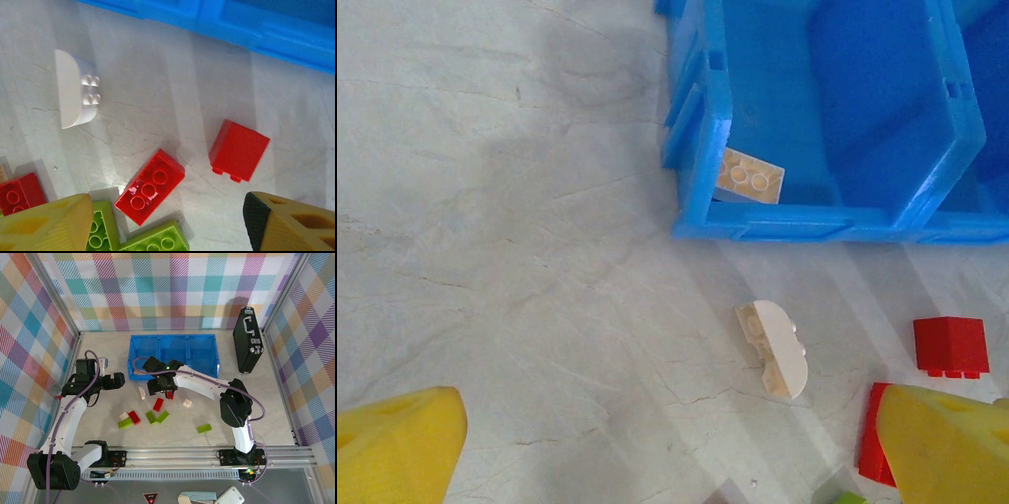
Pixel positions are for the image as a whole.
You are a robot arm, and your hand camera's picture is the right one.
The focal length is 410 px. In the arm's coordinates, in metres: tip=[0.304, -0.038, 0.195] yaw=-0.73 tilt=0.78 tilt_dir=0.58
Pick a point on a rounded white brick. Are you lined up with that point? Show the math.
Rounded white brick: at (774, 348)
Going straight down, the gripper lands at: (600, 389)
Error right in the image: about 0.103 m
Error up in the image: about 0.024 m
Image right, in the arm's axes = (cos(yaw), sin(yaw)) = (cos(-0.73), sin(-0.73)) = (0.745, -0.667)
Image up, in the arm's axes = (-sin(yaw), cos(yaw)) = (0.667, 0.745)
Move = error right * image right + error up * image up = 0.103 * (0.745, -0.667) + 0.024 * (0.667, 0.745) = (0.093, -0.051) m
Goal = tip + move = (0.304, -0.038) + (0.093, -0.051) = (0.397, -0.089) m
Distance to move = sqrt(0.093^2 + (-0.051)^2) = 0.106 m
Lined up (within 0.02 m)? 0.106 >= 0.02, so no
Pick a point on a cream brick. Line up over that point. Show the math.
Cream brick: at (749, 176)
Going straight down, the gripper lands at: (600, 389)
Error right in the image: about 0.094 m
Error up in the image: about 0.141 m
Image right, in the arm's axes = (cos(yaw), sin(yaw)) = (cos(-0.73), sin(-0.73)) = (0.745, -0.667)
Image up, in the arm's axes = (-sin(yaw), cos(yaw)) = (0.667, 0.745)
Move = error right * image right + error up * image up = 0.094 * (0.745, -0.667) + 0.141 * (0.667, 0.745) = (0.164, 0.042) m
Goal = tip + move = (0.304, -0.038) + (0.164, 0.042) = (0.468, 0.004) m
Distance to move = sqrt(0.164^2 + 0.042^2) = 0.169 m
Lined up before moving (within 0.02 m)? 0.169 >= 0.02, so no
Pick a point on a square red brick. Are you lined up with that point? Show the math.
Square red brick: at (951, 344)
Going straight down, the gripper lands at: (600, 389)
Error right in the image: about 0.242 m
Error up in the image: about 0.027 m
Image right, in the arm's axes = (cos(yaw), sin(yaw)) = (cos(-0.73), sin(-0.73)) = (0.745, -0.667)
Image up, in the arm's axes = (-sin(yaw), cos(yaw)) = (0.667, 0.745)
Move = error right * image right + error up * image up = 0.242 * (0.745, -0.667) + 0.027 * (0.667, 0.745) = (0.198, -0.141) m
Goal = tip + move = (0.304, -0.038) + (0.198, -0.141) = (0.502, -0.179) m
Distance to move = sqrt(0.198^2 + (-0.141)^2) = 0.243 m
Lined up (within 0.02 m)? 0.243 >= 0.02, so no
